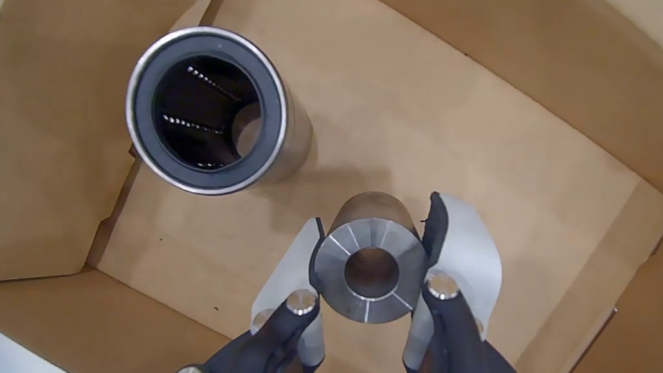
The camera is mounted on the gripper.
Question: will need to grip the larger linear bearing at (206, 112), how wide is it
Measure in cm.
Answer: That'd be about 5.1 cm.

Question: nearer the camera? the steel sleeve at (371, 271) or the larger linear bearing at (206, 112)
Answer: The steel sleeve is closest.

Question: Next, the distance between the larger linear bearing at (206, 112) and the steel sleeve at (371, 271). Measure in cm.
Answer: That's roughly 9.6 cm.

